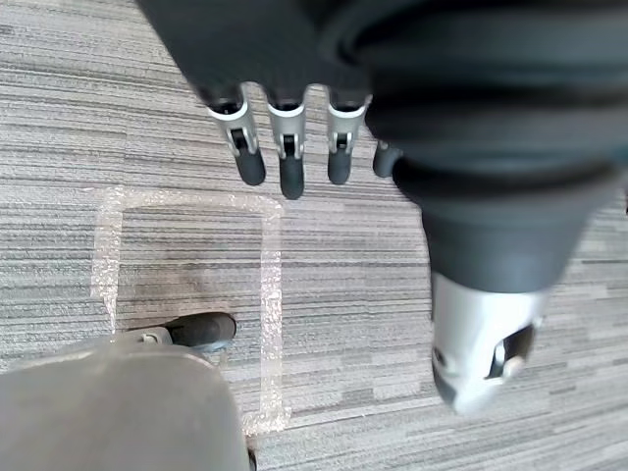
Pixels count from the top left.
Comparing how far pixel (258, 198) and pixel (597, 401) are from the camera, the farther is pixel (597, 401).
The straight-line distance between pixel (590, 153) and pixel (31, 306) is 66.4 cm.
From the lens, pixel (31, 306) is about 46.4 cm away.
Weighing pixel (590, 153) against pixel (172, 203) for camera distance, the nearer is pixel (590, 153).
The range from the camera to pixel (42, 24) is 51.7 cm.
